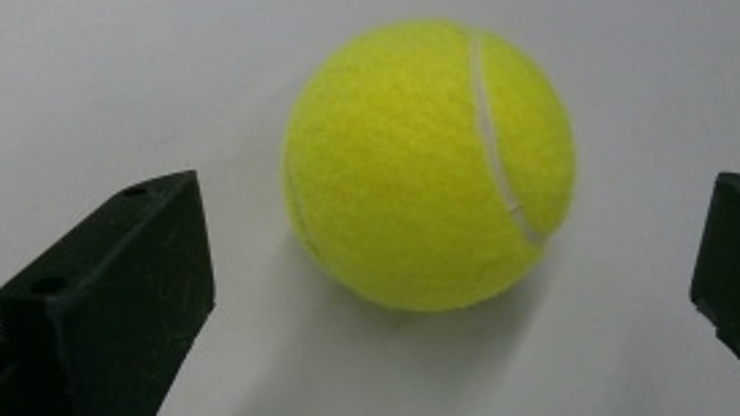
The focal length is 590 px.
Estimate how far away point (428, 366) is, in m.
0.15
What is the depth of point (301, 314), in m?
0.15
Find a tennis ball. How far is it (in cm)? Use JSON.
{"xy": [430, 152], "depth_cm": 10.8}
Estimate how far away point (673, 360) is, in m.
0.16
